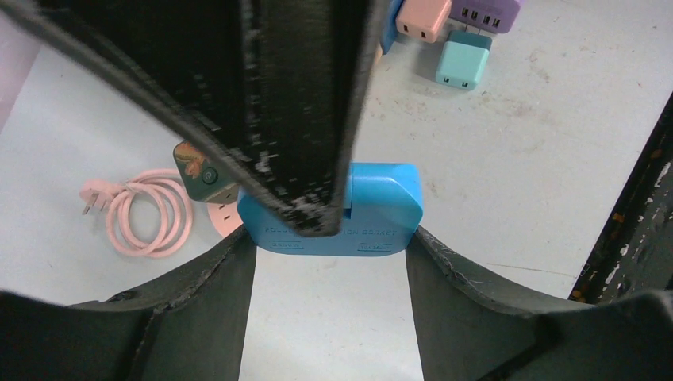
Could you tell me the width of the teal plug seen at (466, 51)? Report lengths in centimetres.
Roughly 4.0 centimetres.
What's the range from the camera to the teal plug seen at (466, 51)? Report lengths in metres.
Estimated at 0.315 metres.
